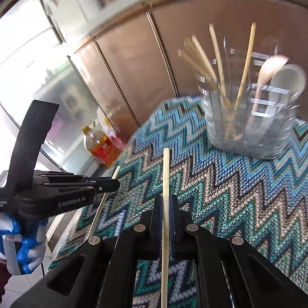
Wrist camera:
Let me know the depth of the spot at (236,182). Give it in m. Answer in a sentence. The spot at (236,182) is at a depth of 0.190 m.
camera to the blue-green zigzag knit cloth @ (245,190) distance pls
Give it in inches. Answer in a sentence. The blue-green zigzag knit cloth @ (245,190) lies at roughly 7.0 in from the camera.
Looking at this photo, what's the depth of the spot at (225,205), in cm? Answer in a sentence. The spot at (225,205) has a depth from the camera of 17.7 cm.
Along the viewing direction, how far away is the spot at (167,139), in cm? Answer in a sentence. The z-distance from the camera to the spot at (167,139) is 29.6 cm.
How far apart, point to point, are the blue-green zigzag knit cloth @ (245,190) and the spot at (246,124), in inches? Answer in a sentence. The estimated distance from the spot at (246,124) to the blue-green zigzag knit cloth @ (245,190) is 3.7 in.
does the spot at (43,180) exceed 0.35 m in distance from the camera no
